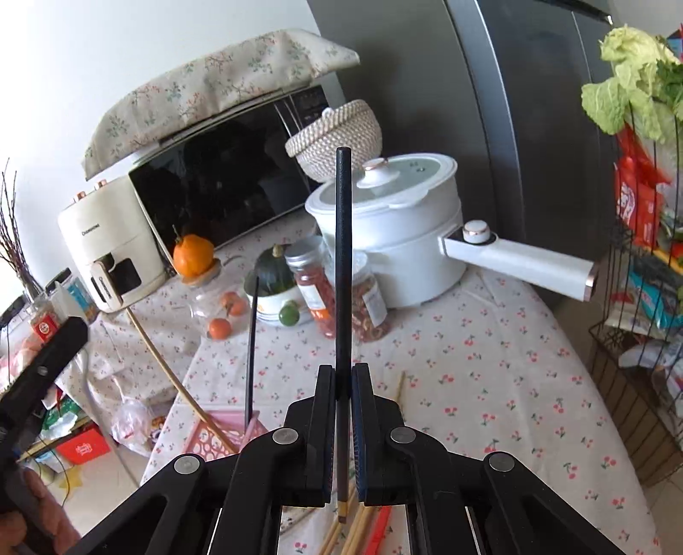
Input: From where this photo was taken, how far away is the point at [103, 466]?
Output: 0.724 m.
Input: Checking: how far is the point at [453, 465] from my camera right now?
Output: 0.066 m.
Input: Estimate the distance from the camera to the point at [593, 258].
Output: 0.770 m.
Input: Checking: how far is the point at [591, 159] from my camera right now?
Output: 0.598 m.
Input: Estimate the real-world distance between the point at [103, 466] and the point at [453, 465].
Output: 1.229 m.
Input: In this picture, how far from the camera is the point at [579, 195]?
Output: 0.611 m.
